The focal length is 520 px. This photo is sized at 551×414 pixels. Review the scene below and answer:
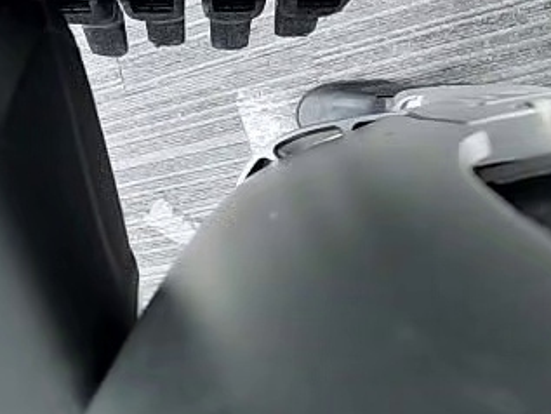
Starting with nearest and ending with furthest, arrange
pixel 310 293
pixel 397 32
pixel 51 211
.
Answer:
1. pixel 51 211
2. pixel 310 293
3. pixel 397 32

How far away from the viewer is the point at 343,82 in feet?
1.97

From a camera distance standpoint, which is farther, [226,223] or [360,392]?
[226,223]

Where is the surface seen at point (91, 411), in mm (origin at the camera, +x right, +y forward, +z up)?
(-23, 64, -25)

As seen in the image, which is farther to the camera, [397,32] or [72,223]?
[397,32]

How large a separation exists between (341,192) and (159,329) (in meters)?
0.04

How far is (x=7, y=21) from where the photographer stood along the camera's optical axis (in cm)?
4.9

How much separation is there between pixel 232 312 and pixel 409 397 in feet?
0.08

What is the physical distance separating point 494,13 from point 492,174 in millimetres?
515

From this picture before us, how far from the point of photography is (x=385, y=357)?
0.07 m

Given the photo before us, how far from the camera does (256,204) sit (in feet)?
0.32

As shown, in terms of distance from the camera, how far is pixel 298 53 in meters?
0.59

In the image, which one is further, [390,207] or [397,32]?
[397,32]

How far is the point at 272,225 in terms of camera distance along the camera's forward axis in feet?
0.28

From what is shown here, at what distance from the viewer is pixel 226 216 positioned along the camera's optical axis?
98 millimetres

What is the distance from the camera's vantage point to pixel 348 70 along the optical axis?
0.60 m

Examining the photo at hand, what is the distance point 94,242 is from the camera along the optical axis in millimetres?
62

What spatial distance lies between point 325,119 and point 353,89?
4.5 centimetres

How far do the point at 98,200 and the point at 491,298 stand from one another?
0.05 m

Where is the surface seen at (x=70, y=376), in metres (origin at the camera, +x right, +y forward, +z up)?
(-0.024, 0.060, -0.020)

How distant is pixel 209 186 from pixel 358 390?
0.60 metres

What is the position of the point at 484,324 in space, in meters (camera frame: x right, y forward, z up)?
(0.025, 0.072, -0.014)

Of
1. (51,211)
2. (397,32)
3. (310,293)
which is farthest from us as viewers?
(397,32)
